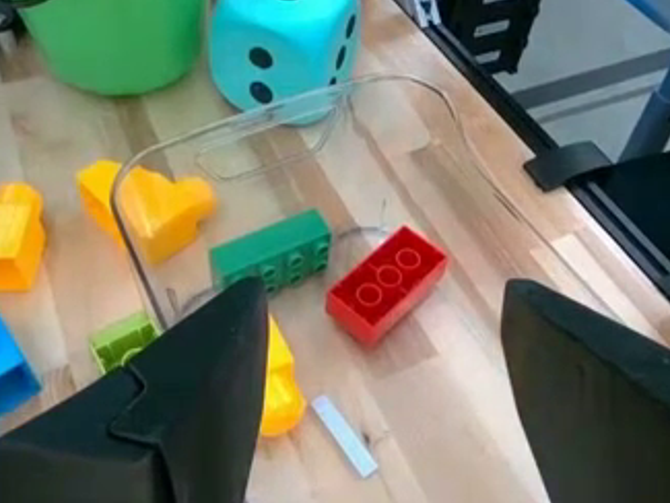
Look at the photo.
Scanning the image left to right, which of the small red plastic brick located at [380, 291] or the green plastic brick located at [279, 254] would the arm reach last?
the small red plastic brick
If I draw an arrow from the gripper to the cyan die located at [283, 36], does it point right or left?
left
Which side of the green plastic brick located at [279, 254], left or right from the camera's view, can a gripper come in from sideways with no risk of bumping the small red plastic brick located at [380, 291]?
left
